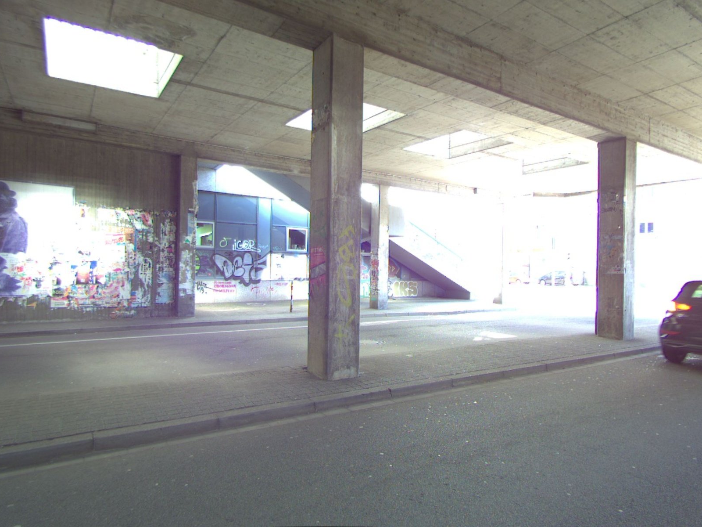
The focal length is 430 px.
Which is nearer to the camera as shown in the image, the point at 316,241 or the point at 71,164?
the point at 316,241

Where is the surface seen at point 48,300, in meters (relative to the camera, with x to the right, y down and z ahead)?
(-7.53, 0.88, 10.36)

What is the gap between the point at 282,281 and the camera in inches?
701

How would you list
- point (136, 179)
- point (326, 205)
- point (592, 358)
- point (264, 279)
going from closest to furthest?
point (326, 205) < point (592, 358) < point (136, 179) < point (264, 279)

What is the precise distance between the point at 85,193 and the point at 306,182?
8.30 meters

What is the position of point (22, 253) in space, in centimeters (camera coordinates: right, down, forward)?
(-797, -25, 1006)

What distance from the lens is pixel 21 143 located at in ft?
33.0

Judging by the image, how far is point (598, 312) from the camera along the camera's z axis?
9.51m

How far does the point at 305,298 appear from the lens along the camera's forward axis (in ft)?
18.1

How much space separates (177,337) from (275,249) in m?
9.21

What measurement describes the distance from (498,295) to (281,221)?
33.7 feet

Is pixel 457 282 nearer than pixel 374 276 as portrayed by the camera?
No

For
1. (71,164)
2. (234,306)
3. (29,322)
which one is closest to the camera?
(29,322)

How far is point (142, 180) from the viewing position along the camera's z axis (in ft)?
38.2

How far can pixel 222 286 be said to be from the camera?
16388mm

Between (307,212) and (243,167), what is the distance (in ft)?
35.1

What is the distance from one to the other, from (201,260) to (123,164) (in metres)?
5.21

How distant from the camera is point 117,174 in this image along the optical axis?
36.9 feet

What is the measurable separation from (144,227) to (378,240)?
800 centimetres

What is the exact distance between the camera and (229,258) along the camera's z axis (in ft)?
54.4

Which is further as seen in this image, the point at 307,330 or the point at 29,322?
the point at 29,322

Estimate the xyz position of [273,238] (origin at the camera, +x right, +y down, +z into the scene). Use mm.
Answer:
(-3201, -995, 17599)

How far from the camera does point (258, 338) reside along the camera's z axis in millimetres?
8734
